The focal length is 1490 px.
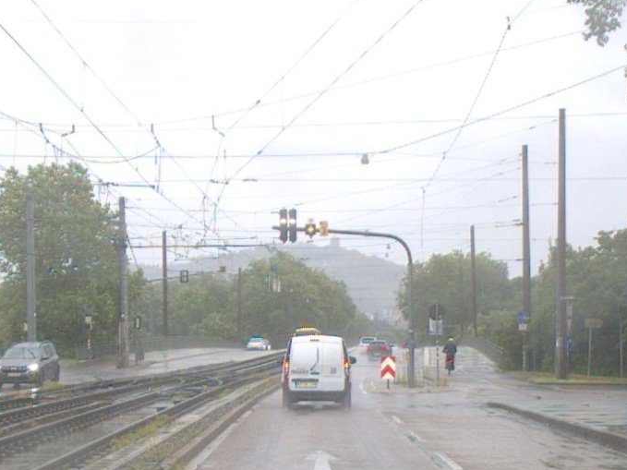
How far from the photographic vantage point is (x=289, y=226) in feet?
177

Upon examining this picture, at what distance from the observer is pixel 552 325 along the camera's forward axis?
250 ft

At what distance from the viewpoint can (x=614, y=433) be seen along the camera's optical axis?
24595 mm

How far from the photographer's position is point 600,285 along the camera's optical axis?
7271cm

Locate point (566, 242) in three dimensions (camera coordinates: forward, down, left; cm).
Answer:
(7901, 38, -1346)

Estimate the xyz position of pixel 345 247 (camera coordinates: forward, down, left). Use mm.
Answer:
(52189, 416, -1123)

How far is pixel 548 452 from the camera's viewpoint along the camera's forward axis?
21913 millimetres

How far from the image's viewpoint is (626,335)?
70.4 m

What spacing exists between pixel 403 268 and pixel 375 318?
6.26 feet

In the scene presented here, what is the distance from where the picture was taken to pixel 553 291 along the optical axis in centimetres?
7442

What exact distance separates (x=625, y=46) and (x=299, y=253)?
13725 millimetres

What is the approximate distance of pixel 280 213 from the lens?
5395cm

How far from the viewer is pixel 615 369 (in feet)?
241

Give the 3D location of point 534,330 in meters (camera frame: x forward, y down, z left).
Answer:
(76.43, 4.69, -11.38)
